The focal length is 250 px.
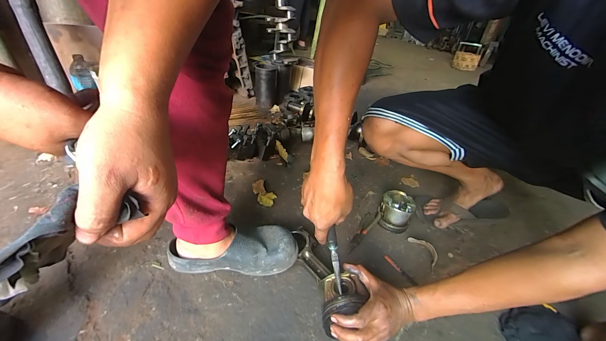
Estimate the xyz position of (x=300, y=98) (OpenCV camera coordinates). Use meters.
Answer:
(-0.012, -0.383, 1.349)

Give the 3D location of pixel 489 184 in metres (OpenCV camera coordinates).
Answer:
(0.524, 0.038, 0.713)

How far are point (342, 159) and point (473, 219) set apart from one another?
0.610 meters

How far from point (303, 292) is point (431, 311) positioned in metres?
0.241

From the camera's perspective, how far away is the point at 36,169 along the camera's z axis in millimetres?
758

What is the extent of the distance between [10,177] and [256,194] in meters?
0.688

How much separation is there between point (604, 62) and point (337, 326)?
0.484m

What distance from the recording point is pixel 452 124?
53.9 cm

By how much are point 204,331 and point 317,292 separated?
0.724ft

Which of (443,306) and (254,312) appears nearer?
(443,306)

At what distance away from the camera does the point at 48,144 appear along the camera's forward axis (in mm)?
215

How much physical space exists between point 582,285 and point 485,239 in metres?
0.454

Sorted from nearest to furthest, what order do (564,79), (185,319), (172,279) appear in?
(564,79), (185,319), (172,279)

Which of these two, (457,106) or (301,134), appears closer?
(457,106)

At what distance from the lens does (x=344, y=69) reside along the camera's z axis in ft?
1.075

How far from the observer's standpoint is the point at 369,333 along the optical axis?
15.41 inches

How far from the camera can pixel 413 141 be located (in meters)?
0.545

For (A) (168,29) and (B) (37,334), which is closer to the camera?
(A) (168,29)

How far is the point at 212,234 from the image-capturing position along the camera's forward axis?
0.491 m

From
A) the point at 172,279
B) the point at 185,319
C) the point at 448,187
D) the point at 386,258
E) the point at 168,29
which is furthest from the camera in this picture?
the point at 448,187

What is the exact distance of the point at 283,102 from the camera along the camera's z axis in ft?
4.515

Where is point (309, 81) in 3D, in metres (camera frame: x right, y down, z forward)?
(0.039, -0.550, 1.577)

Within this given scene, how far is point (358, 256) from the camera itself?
64.5 cm
